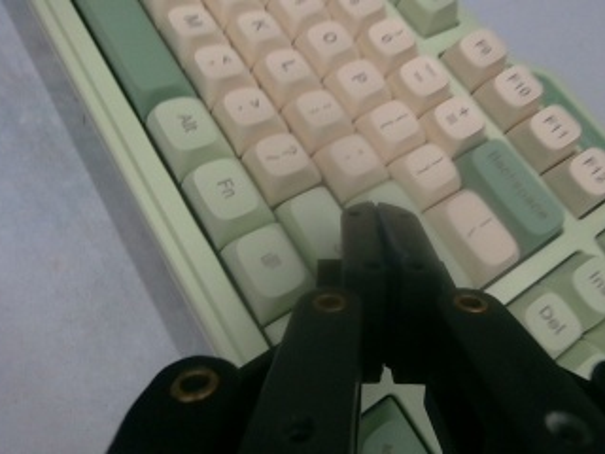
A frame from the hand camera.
Q1. Would cropping away the right half of this picture keep the green key at (496, 174) in view?
A1. no

Q2. Starting your eye at the green key at (496, 174) in the image and moving it to the green space bar, does your gaze move left or right?
A2. left

Q3. Suppose the photo is turned upside down. Does the green space bar end up nearer the bottom than the green key at (496, 174)?
A3. yes

